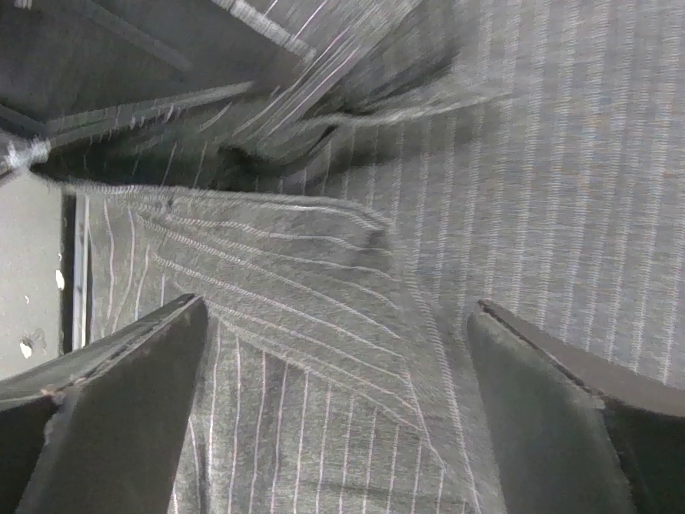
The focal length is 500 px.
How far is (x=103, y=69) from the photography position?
0.129 meters

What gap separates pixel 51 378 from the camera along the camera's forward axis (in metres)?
0.088

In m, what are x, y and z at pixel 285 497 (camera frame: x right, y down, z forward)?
(-0.029, 0.122, 0.251)

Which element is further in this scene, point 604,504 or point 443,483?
point 443,483

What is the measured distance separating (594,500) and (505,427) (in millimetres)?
41

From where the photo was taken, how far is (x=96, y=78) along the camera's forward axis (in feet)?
0.426

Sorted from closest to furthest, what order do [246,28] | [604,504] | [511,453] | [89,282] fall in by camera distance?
[604,504] < [511,453] < [246,28] < [89,282]

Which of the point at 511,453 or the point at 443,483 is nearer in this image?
the point at 511,453

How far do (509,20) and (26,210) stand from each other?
260 mm

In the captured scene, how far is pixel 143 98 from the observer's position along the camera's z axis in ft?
0.451

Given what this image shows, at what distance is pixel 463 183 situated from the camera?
0.231m

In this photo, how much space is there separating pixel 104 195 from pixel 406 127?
155 mm

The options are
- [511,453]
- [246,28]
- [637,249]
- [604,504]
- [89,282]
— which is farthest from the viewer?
[89,282]

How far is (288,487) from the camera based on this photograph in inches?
9.87

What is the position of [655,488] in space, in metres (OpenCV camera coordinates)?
(0.040, 0.029, 0.063)

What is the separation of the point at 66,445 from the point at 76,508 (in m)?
0.012

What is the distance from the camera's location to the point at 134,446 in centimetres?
10.2

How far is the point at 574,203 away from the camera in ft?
0.740

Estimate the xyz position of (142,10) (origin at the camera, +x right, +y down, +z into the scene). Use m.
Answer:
(-0.051, -0.063, 0.125)

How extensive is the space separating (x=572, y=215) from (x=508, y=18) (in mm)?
94

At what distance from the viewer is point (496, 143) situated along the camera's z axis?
228 millimetres

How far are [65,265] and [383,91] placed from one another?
0.614 ft
